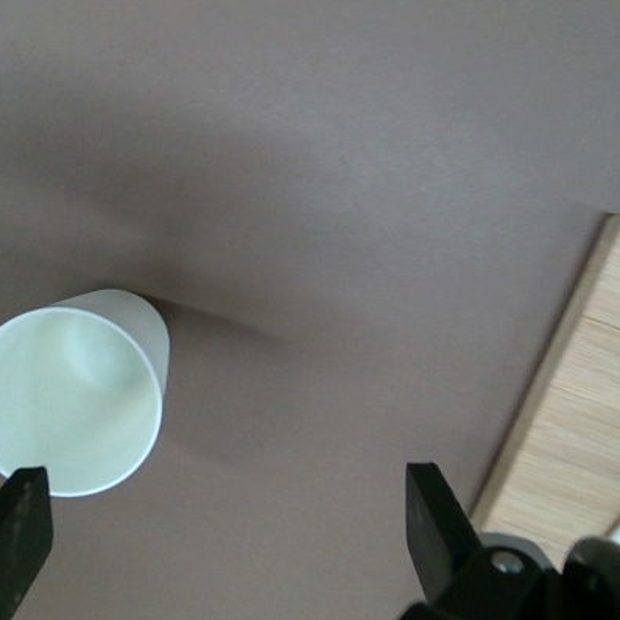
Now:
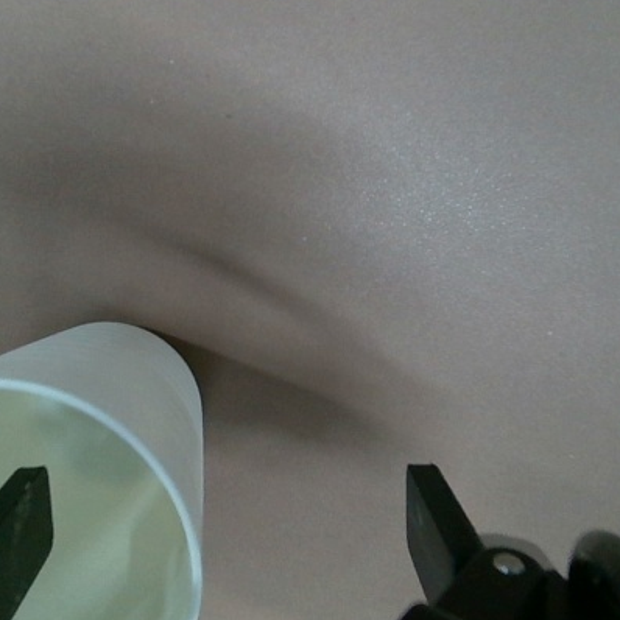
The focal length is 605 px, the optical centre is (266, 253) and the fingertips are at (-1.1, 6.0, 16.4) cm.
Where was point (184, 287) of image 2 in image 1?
[155, 262]
